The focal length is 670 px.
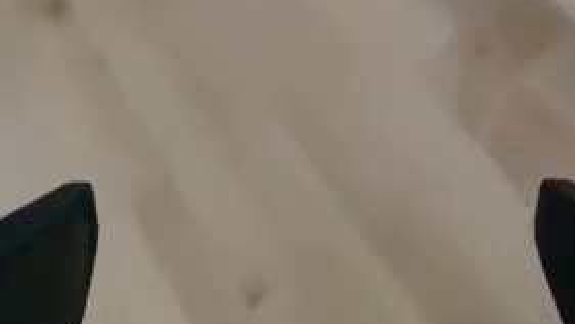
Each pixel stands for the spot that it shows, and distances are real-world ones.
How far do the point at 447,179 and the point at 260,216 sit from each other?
134 millimetres

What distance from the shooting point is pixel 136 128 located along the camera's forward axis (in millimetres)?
549

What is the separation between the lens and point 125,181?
0.542 m

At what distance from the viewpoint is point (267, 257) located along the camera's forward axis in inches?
18.71

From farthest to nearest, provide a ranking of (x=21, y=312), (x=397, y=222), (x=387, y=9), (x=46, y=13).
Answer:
(x=46, y=13) → (x=387, y=9) → (x=397, y=222) → (x=21, y=312)

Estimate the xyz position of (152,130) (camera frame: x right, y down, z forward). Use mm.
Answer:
(-111, -27, 542)

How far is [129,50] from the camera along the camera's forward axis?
1.868ft

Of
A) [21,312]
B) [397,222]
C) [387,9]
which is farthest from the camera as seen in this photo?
[387,9]

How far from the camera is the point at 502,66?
431mm

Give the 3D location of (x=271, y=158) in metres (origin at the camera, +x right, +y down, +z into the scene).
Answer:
(-0.012, -0.003, 0.490)

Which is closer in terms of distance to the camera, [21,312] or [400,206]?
[21,312]

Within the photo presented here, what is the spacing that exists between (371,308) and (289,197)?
0.094 m

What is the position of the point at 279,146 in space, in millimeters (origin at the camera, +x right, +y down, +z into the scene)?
(-6, -12, 489)

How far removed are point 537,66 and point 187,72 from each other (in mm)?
267

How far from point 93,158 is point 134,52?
0.098m

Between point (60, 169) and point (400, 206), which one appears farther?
point (60, 169)

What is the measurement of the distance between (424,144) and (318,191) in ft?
0.263

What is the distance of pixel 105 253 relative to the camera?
53.7cm

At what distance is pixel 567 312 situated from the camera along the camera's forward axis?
10.0 centimetres

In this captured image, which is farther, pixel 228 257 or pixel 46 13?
pixel 46 13

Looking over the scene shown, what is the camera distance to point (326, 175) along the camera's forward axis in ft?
1.537

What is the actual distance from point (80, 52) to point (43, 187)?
4.96 inches

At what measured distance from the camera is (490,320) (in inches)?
16.01
